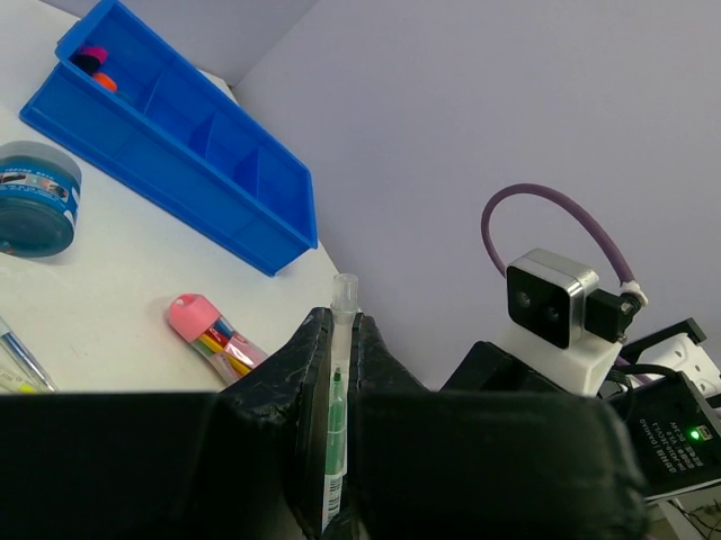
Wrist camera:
Length of the straight line joining the point at (x=18, y=351) and the point at (x=551, y=172) (cm)? Digits only.
70.0
Give me the depth of the point at (x=641, y=107). Use cm. Digits only.
63.6
Can you tell me which is farther away, the point at (x=18, y=351) or the point at (x=92, y=88)?
point at (x=92, y=88)
